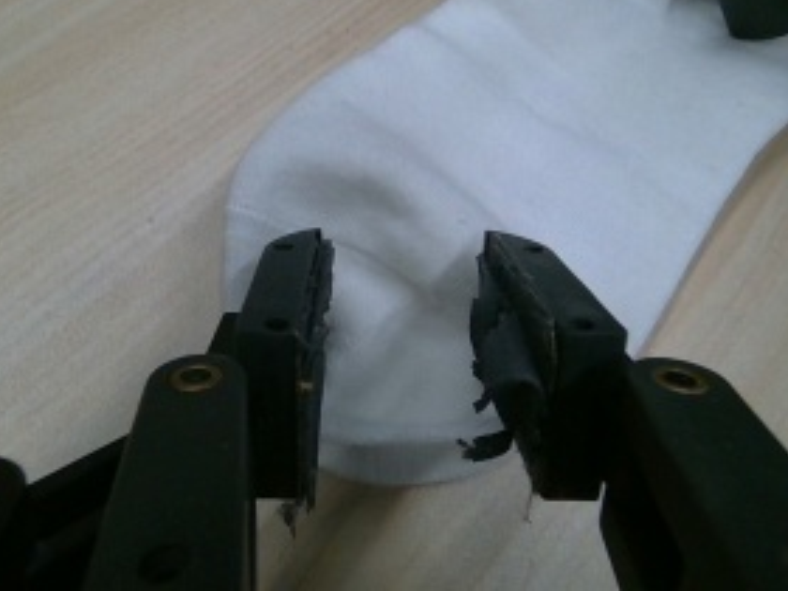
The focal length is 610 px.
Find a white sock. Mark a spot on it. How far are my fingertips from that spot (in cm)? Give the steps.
Where the fingertips would meet: pixel (404, 294), depth: about 11.4 cm
White sock: pixel (541, 156), depth: about 12.9 cm
Forward = object depth - fingertip depth = 12.9 - 11.4 = 1.5 cm
Right of the fingertips: about 3.0 cm
Down from the fingertips: about -2.8 cm
Straight-line distance = sqrt(forward^2 + right^2 + down^2) = sqrt(1.5^2 + 3.0^2 + (-2.8)^2) = 4.4 cm
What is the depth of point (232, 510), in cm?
5.1
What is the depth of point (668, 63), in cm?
15.6
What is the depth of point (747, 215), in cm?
14.7
